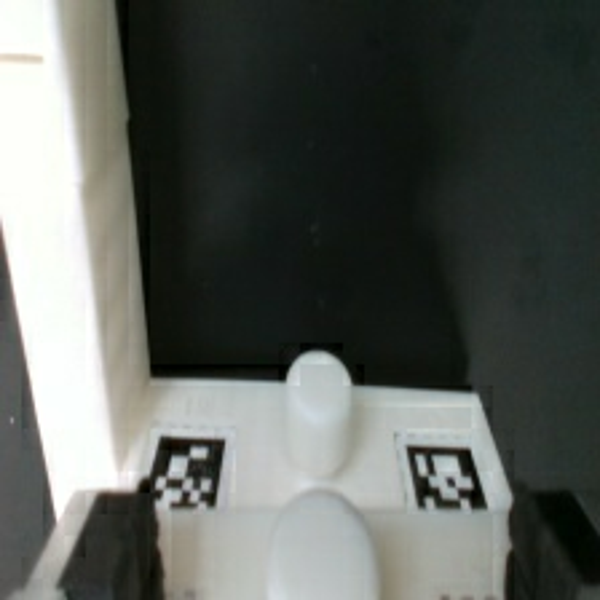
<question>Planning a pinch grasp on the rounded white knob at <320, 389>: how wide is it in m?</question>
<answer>around 0.017m</answer>
